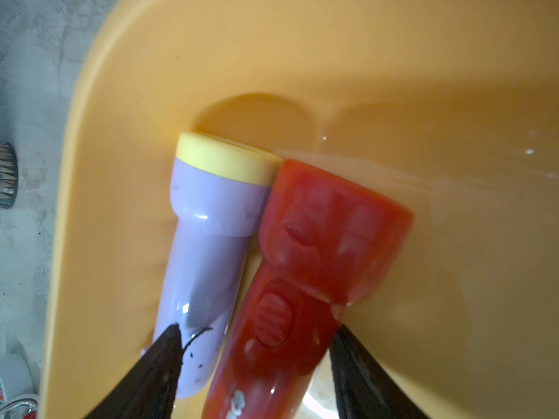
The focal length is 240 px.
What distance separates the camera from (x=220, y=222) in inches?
3.71

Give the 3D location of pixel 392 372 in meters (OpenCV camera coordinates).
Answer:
(0.047, 0.064, 0.106)

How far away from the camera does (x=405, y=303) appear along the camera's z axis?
10.3cm

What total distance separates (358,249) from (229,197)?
49 millimetres

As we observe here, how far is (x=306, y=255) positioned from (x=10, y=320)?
1.522 ft

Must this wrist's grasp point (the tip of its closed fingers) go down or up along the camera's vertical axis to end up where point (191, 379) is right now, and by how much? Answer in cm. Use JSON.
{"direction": "down", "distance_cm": 2.5}

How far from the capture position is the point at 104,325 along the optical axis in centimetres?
10.7

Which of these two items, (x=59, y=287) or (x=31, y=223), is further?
(x=31, y=223)

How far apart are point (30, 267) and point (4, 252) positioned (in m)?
0.091

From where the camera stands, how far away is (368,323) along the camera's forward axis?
109 mm

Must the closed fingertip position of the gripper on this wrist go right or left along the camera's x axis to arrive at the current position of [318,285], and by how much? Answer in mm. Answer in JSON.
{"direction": "right", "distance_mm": 21}

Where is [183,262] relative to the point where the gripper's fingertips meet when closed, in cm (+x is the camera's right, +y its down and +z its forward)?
(-3.5, -2.8, 0.8)

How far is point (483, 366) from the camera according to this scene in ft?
0.308

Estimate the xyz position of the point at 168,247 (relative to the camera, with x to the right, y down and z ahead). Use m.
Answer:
(-0.063, 0.020, 0.126)

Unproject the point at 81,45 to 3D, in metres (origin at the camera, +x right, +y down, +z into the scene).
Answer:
(-0.185, -0.142, 0.199)

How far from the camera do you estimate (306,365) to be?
82 mm

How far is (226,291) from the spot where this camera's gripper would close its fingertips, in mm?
24

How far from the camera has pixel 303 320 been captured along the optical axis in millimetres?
78

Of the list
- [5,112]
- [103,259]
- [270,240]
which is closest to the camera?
[270,240]

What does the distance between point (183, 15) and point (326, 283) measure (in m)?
0.082

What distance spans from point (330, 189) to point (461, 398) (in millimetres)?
94

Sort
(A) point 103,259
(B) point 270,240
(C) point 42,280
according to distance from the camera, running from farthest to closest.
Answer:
(C) point 42,280, (A) point 103,259, (B) point 270,240

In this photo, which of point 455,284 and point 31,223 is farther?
point 31,223

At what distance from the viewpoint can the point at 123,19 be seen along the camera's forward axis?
63mm

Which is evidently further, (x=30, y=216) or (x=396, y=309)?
(x=30, y=216)

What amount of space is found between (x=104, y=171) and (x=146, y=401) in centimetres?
7.9

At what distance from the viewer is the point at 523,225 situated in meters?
0.088
